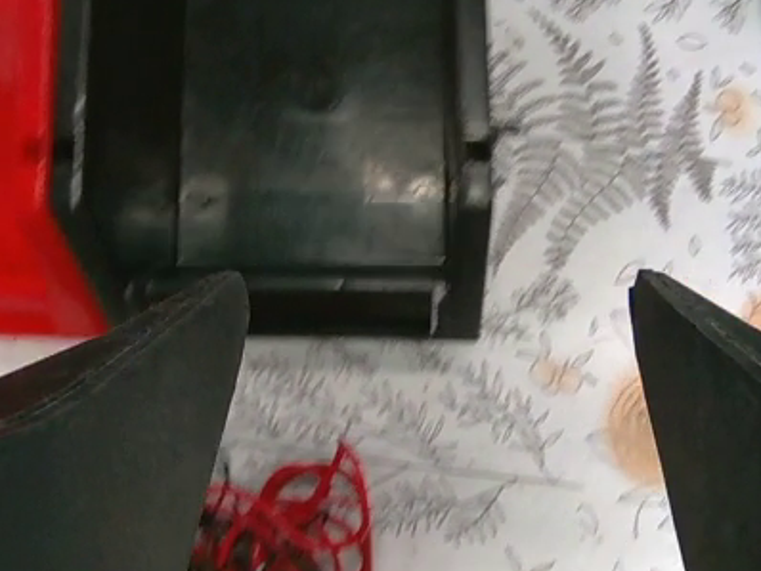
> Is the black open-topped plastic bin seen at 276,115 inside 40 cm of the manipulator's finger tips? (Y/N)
Y
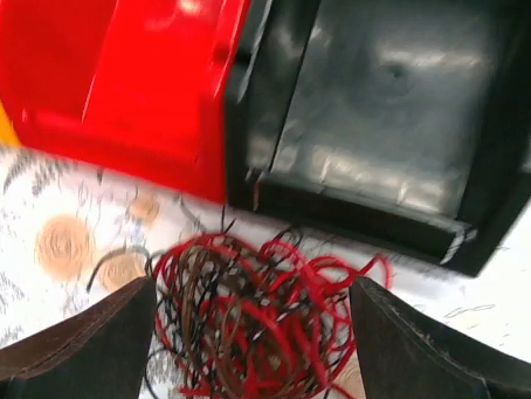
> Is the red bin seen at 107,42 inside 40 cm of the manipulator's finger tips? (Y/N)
Y
